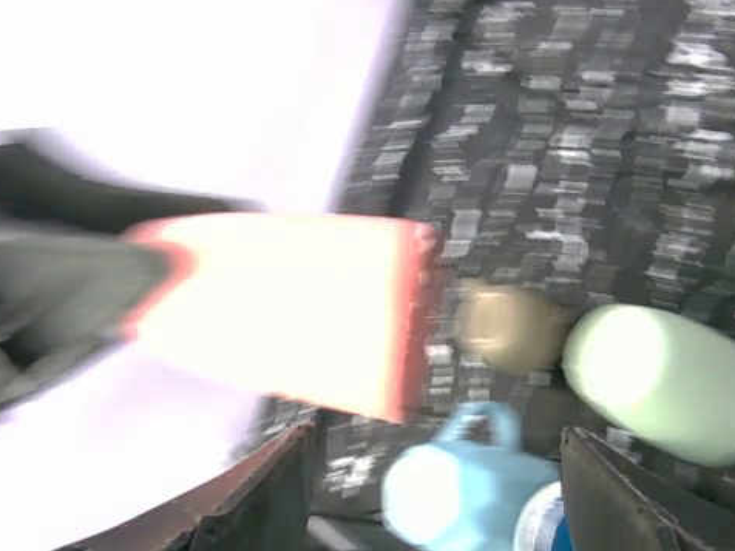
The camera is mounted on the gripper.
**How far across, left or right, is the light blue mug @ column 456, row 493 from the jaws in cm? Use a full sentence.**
Centering the tool tip on the light blue mug @ column 456, row 493 calls for a sideways translation of 1.2 centimetres right.

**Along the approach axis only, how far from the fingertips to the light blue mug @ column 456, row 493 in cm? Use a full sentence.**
In the gripper's forward direction, the gap from the tips to the light blue mug @ column 456, row 493 measures 8.9 centimetres.

